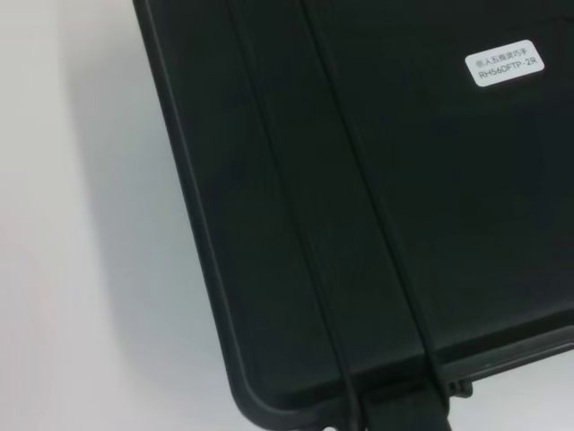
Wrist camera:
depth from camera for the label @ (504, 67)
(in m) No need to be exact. 0.21
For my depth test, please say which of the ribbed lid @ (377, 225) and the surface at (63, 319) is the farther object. surface at (63, 319)
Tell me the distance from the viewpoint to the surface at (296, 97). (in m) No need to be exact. 0.21
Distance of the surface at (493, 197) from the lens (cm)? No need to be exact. 20
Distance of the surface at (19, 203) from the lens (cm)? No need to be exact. 31
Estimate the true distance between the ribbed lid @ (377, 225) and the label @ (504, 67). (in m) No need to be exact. 0.08
